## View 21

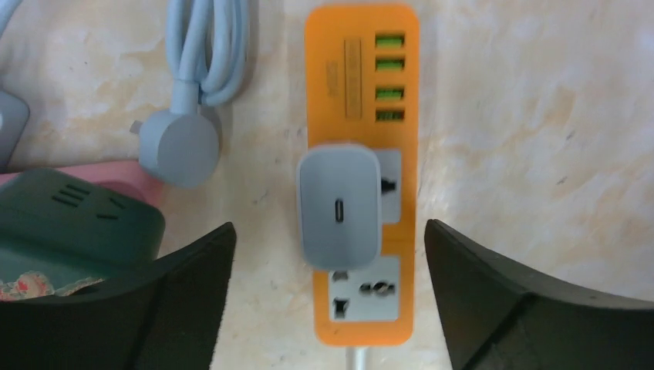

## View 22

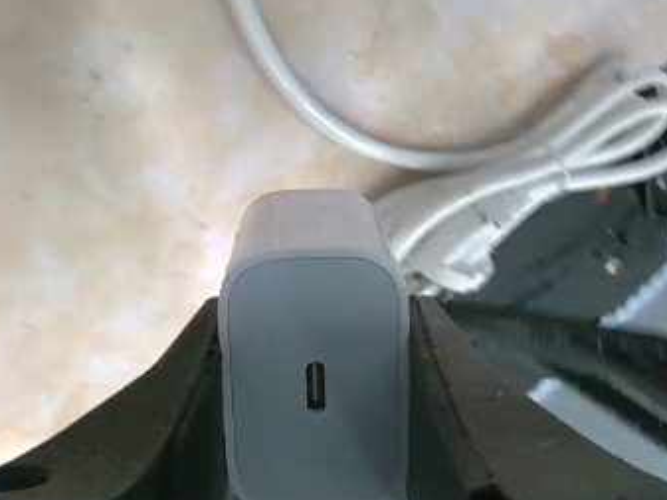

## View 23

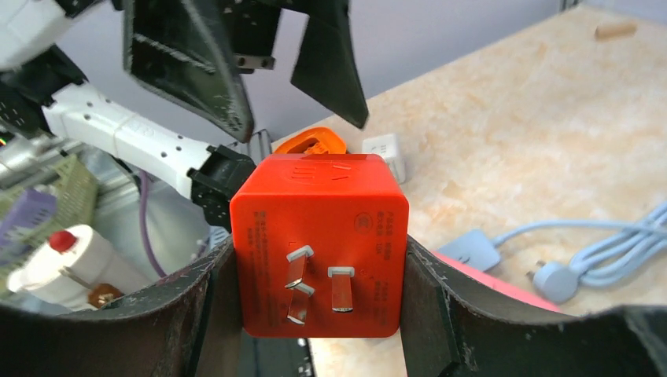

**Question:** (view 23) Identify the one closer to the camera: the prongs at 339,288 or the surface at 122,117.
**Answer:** Between the prongs at 339,288 and the surface at 122,117, the one closer to the camera is the prongs at 339,288.

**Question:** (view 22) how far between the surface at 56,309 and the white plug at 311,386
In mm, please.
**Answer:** A straight line from the surface at 56,309 to the white plug at 311,386 would be 161 mm long.

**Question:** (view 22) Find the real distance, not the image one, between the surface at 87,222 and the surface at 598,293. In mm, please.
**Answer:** The actual distance between the surface at 87,222 and the surface at 598,293 is close to 287 mm.

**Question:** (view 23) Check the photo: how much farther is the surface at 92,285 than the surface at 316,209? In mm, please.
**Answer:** Depth-wise, the surface at 92,285 exceeds the surface at 316,209 by 268 mm.

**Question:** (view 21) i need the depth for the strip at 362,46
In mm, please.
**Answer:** Measured from the camera, the strip at 362,46 is 141 mm away.

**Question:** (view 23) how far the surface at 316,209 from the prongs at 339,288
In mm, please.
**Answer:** A straight line from the surface at 316,209 to the prongs at 339,288 would be 28 mm long.

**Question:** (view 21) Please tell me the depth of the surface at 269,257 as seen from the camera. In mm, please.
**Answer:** Along the camera's viewing axis, the surface at 269,257 is 188 mm out.

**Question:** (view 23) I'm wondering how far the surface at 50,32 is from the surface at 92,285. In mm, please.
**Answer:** The distance of the surface at 92,285 from the surface at 50,32 is about 263 mm.

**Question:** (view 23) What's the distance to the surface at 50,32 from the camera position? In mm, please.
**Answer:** The depth of the surface at 50,32 is 318 mm.

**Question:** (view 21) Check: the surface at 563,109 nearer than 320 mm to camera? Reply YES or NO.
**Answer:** YES

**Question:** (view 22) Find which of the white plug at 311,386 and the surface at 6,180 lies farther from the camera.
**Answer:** Out of the white plug at 311,386 and the surface at 6,180, the one further from the camera is the surface at 6,180.

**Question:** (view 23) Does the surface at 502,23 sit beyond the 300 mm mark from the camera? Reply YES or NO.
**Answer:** YES

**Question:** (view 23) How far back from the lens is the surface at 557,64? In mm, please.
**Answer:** The distance from the camera to the surface at 557,64 is 585 mm.

